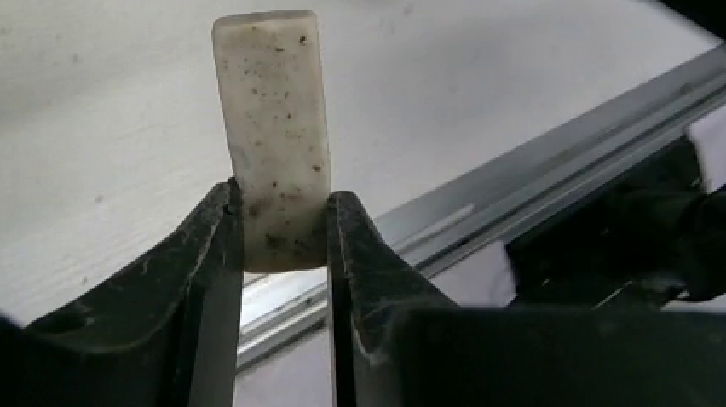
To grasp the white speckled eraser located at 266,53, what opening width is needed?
2.0 cm.

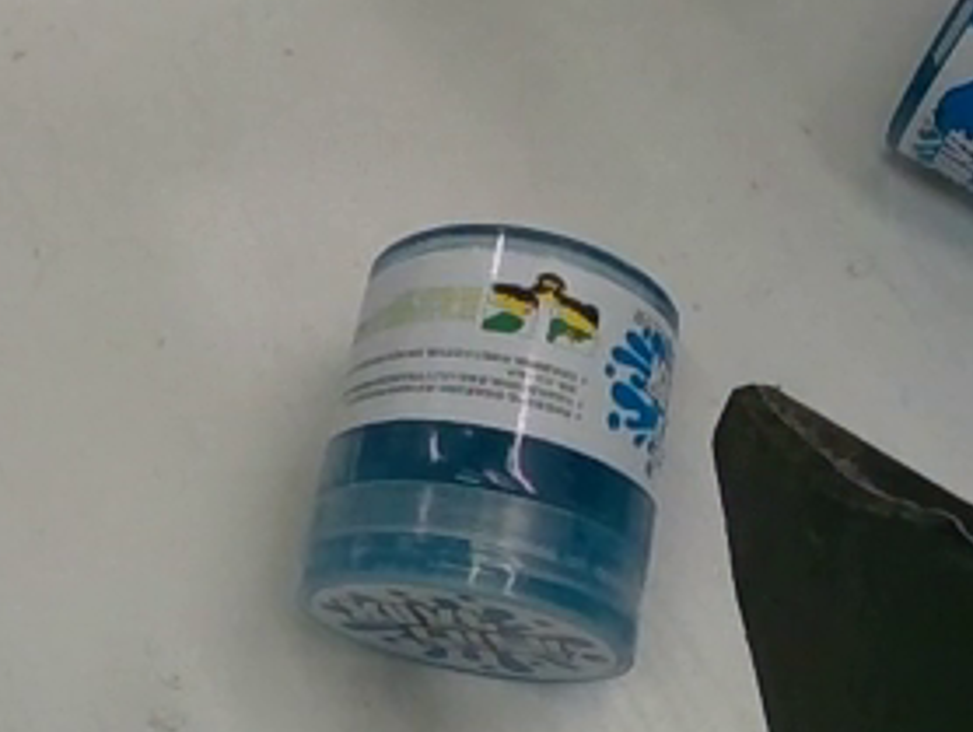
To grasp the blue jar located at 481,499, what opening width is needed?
5.7 cm.

